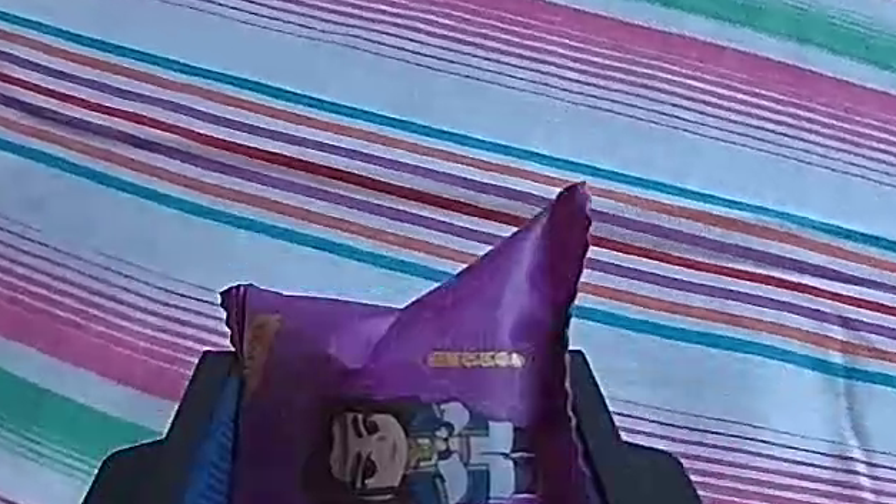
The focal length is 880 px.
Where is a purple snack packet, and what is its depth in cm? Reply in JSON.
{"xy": [405, 449], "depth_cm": 9.9}
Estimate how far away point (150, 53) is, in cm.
19.7
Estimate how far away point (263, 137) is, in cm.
18.6
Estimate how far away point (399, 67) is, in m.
0.193
